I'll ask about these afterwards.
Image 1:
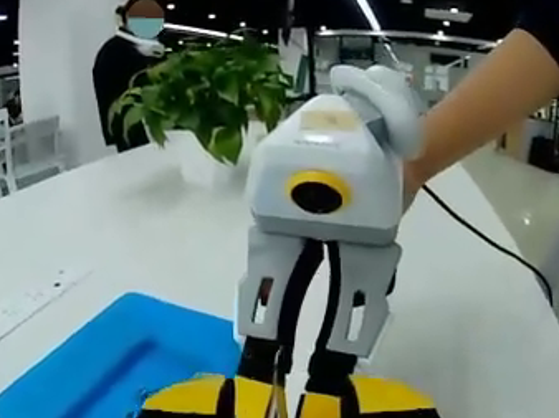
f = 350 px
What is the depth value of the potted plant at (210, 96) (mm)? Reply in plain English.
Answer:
It's roughly 639 mm from the lens.
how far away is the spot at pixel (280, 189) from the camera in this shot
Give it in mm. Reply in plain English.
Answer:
Looks like 152 mm.
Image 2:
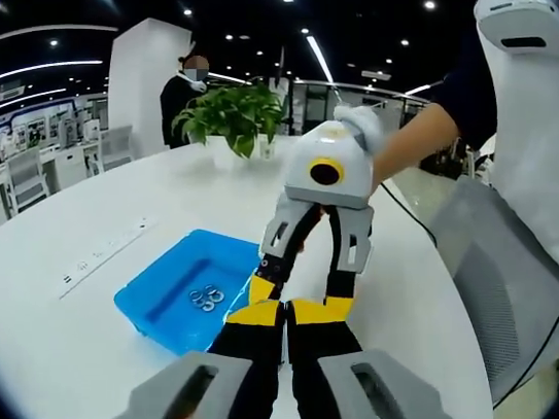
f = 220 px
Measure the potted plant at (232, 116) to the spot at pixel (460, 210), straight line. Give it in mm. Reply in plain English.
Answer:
Around 677 mm.
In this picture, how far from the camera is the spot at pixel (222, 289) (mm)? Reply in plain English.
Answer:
It's roughly 262 mm from the lens.
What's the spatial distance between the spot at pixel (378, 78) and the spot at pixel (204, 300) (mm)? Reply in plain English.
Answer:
roughly 6340 mm
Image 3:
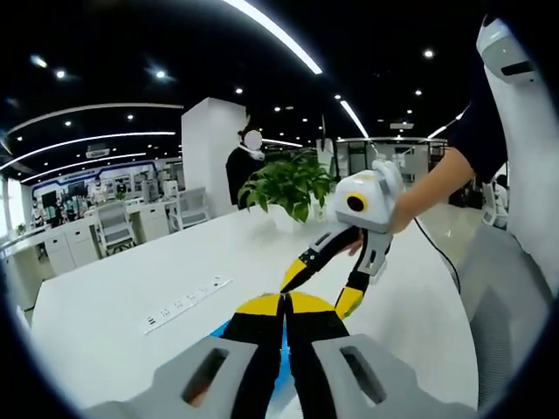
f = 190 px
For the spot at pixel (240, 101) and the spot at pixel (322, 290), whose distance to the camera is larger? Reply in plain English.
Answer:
The spot at pixel (240, 101) is the more distant one.
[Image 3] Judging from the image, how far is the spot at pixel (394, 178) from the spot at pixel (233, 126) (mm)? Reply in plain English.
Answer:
It comes to 3665 mm.
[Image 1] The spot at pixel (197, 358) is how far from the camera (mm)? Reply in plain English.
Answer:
I'd say 267 mm.
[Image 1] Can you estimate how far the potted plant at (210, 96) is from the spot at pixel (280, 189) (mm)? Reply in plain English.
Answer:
~545 mm
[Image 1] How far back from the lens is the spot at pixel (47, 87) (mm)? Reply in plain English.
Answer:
2582 mm.
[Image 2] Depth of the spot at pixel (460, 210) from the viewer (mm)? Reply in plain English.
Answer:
Estimated at 355 mm.
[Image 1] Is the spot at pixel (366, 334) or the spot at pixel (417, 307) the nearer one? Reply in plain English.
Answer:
That's the spot at pixel (366, 334).
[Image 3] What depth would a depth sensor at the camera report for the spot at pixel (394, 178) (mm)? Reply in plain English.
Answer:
Roughly 185 mm.
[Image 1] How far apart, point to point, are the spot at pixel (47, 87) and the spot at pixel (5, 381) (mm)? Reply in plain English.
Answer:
Looks like 3300 mm.
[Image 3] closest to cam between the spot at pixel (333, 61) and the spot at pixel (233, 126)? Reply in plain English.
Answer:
The spot at pixel (333, 61) is nearer.
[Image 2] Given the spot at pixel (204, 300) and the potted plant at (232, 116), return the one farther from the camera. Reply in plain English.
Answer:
I think the potted plant at (232, 116).
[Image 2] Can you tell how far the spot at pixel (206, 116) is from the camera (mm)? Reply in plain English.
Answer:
The depth is 643 mm.
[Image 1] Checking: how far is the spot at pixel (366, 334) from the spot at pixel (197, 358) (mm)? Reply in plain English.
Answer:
Straight line: 168 mm.
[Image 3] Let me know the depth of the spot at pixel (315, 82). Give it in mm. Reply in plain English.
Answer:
I'd estimate 2962 mm.
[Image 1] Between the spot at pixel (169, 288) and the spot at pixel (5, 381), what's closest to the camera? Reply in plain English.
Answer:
The spot at pixel (5, 381) sits closer.
